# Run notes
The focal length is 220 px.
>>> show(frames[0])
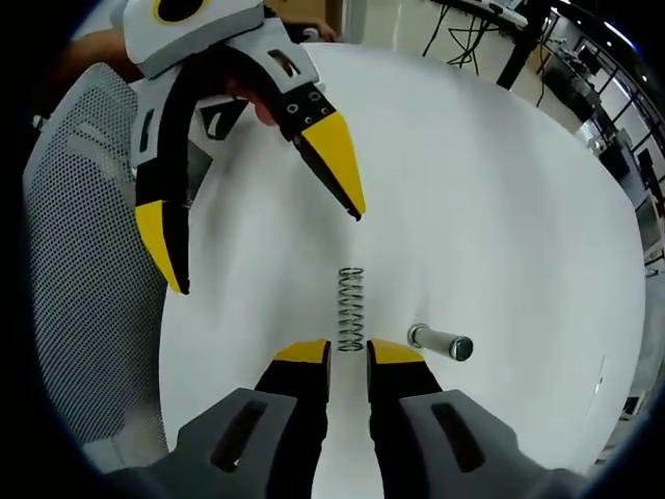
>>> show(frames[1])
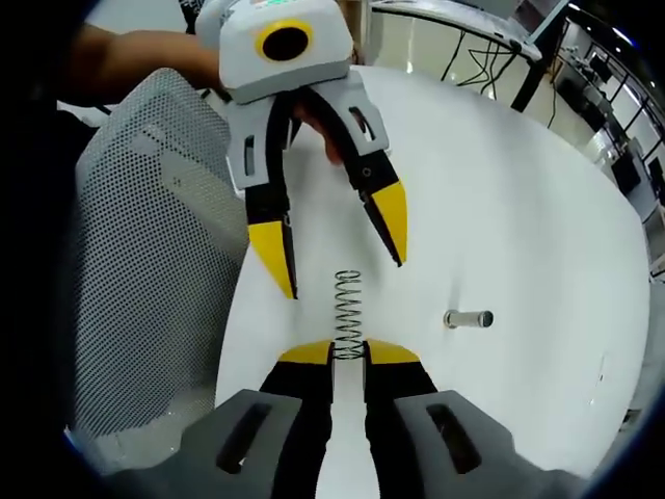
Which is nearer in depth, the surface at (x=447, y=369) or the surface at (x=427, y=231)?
the surface at (x=447, y=369)

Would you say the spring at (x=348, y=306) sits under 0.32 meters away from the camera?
yes

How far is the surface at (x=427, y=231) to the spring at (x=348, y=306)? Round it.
0.10 meters

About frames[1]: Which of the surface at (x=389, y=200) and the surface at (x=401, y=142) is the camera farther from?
the surface at (x=401, y=142)

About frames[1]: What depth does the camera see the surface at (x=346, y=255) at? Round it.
0.19 meters

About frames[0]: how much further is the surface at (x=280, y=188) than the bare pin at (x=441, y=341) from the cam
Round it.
0.07 meters

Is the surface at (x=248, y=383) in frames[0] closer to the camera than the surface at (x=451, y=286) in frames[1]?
yes

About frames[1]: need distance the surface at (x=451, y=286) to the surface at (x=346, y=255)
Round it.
0.10 meters

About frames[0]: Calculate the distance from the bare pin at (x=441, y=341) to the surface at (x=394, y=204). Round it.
0.10 meters

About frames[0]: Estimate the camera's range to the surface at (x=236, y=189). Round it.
0.16 meters

